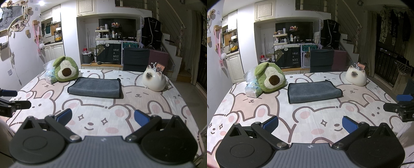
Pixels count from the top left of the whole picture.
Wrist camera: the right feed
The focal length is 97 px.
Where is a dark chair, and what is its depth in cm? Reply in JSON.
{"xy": [321, 60], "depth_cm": 135.7}
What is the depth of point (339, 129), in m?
0.36
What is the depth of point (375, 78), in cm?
257.6
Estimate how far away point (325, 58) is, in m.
1.35
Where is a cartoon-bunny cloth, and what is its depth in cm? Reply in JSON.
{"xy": [310, 116], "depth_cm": 41.5}
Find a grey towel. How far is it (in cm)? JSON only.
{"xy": [313, 91], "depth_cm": 55.8}
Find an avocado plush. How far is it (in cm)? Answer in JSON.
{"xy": [270, 78], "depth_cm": 52.5}
